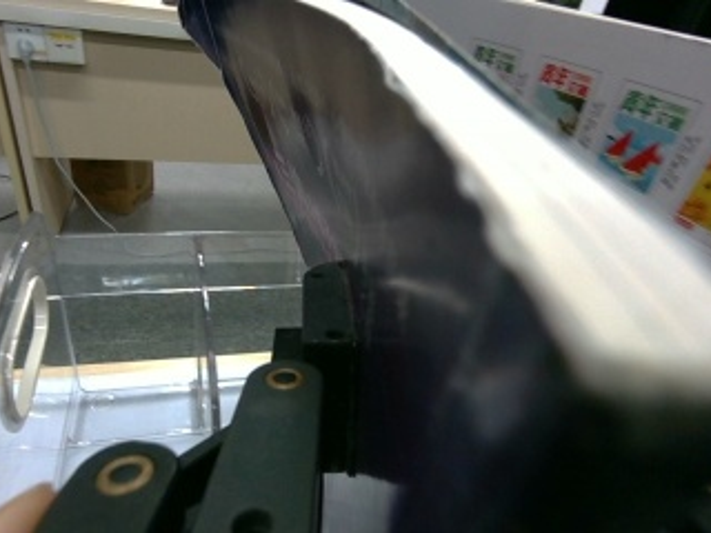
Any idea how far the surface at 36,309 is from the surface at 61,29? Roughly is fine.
about 121 centimeters

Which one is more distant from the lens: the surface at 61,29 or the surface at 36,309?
the surface at 61,29

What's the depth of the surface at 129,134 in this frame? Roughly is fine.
about 132 centimeters

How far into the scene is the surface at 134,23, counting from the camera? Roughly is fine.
about 114 centimeters

